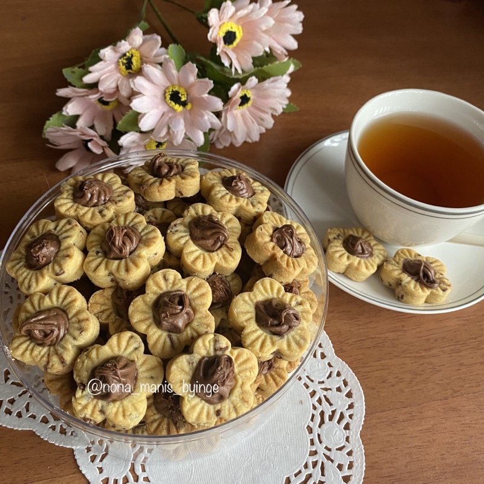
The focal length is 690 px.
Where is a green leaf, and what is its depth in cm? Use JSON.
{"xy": [274, 69], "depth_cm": 40.7}
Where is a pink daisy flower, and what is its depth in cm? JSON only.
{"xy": [175, 103], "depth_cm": 37.9}
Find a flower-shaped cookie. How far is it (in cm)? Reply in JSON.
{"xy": [115, 382], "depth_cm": 28.5}
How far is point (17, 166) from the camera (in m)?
0.411
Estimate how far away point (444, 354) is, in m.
0.365
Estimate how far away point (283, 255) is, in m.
0.321
